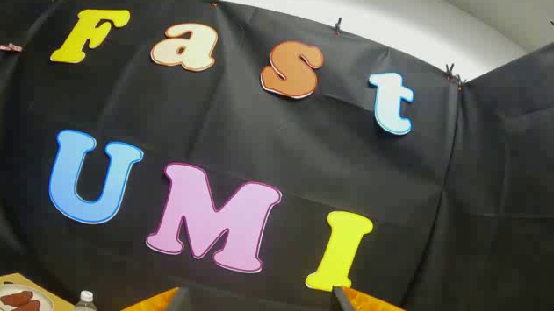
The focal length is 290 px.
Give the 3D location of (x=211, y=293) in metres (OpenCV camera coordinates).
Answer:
(-0.194, 0.468, 0.749)

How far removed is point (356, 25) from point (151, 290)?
1407mm

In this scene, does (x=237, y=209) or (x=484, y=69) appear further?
(x=484, y=69)

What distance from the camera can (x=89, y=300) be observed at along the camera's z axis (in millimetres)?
460

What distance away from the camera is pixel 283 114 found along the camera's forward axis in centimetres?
90.3

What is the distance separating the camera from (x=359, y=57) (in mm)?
1004

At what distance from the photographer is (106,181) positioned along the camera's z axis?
0.77 m

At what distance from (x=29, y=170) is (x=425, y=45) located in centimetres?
176.6

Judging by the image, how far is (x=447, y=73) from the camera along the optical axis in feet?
3.56

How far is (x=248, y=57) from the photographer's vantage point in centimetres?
93.0

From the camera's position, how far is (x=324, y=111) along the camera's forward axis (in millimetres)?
926

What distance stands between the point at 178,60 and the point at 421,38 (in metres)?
1.12

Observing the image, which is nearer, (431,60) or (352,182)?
(352,182)

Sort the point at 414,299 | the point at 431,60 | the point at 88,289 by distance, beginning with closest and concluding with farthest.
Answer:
the point at 88,289
the point at 414,299
the point at 431,60

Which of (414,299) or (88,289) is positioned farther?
(414,299)

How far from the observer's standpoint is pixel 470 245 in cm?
75.4

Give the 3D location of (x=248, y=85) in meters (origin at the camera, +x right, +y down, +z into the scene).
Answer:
(-0.089, -0.262, 0.904)

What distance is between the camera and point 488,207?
29.95 inches

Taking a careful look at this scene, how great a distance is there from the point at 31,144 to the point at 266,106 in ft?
2.81

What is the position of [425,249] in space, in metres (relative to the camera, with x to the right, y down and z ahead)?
(0.540, 0.376, 0.887)

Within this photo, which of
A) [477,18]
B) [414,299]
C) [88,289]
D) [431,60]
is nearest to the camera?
[88,289]

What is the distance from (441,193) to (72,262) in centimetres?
132.1

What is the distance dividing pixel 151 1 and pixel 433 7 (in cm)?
147.5
